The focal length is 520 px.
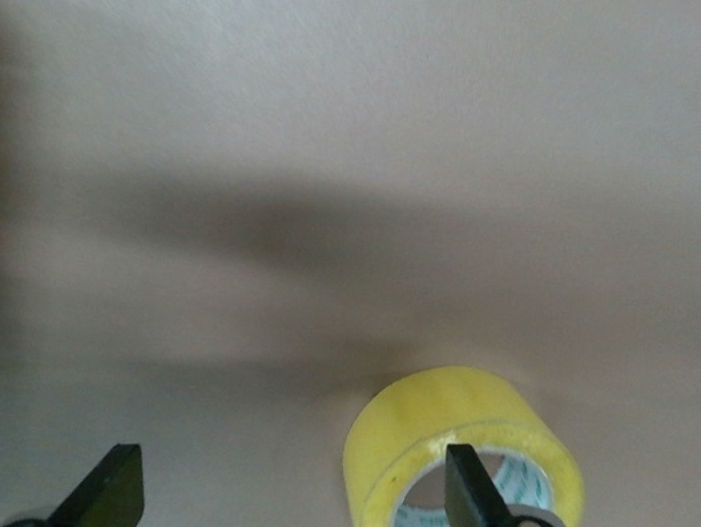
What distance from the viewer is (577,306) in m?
0.266

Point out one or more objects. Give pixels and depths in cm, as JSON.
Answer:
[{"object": "tape", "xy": [446, 407], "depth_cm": 23.6}]

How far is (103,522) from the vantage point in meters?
0.122

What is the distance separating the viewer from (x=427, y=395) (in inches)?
9.72

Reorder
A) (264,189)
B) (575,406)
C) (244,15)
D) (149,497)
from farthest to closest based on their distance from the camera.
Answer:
(575,406) > (149,497) > (264,189) > (244,15)

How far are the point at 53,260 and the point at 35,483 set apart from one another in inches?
4.64

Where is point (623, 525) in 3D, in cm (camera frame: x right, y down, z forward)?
(16.5, 15.8, 31.8)

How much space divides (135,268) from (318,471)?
143 millimetres

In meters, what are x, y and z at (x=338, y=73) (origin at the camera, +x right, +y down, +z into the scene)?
(-0.005, -0.079, 0.213)

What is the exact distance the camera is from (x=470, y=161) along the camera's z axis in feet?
0.767

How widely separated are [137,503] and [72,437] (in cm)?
12.3

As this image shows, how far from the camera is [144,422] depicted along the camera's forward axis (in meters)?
0.249

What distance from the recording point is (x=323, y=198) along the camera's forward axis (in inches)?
9.01

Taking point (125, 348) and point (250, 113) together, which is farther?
point (125, 348)

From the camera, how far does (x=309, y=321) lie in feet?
0.807

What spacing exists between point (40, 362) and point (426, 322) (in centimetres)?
18.1

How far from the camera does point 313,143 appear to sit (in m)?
0.221

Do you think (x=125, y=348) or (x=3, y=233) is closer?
(x=3, y=233)
